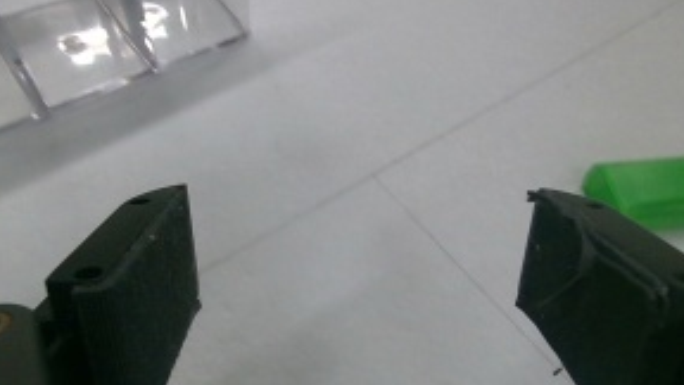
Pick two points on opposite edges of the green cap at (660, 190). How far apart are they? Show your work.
Actual size: about 2.2 cm
Opposite edges: (660, 160), (660, 226)
Size in pixels = 226 - 160 = 66 px
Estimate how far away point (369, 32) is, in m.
0.208
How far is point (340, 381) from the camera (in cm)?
13.6
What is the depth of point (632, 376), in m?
0.077
